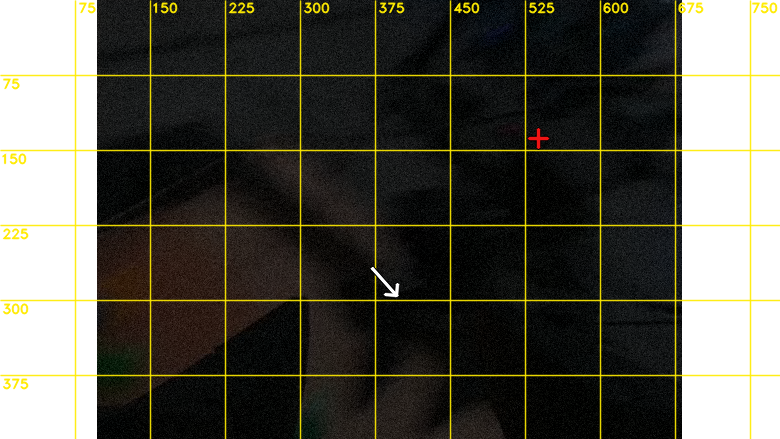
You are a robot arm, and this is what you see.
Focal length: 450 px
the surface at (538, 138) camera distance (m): 0.30
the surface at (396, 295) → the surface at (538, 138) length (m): 0.14
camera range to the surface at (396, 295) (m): 0.31
